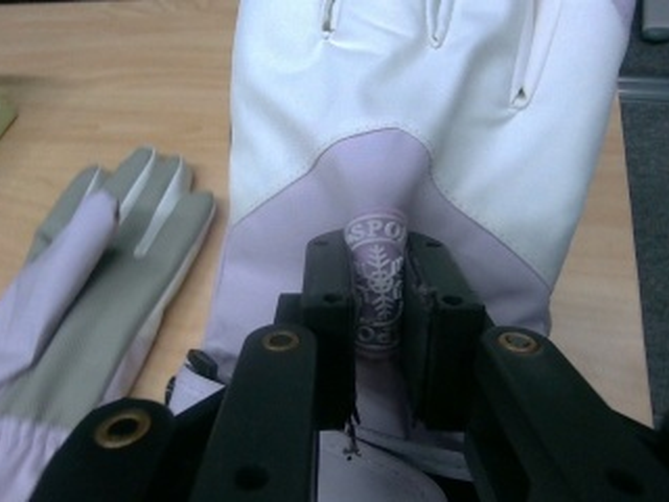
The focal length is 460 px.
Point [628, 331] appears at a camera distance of 22 centimeters.
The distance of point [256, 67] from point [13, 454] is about 22 centimeters.
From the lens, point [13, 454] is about 21 centimeters away.
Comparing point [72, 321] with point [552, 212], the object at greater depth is point [72, 321].
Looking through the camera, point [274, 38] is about 12 centimeters away.
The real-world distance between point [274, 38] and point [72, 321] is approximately 20 centimeters.
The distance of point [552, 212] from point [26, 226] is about 36 centimeters.
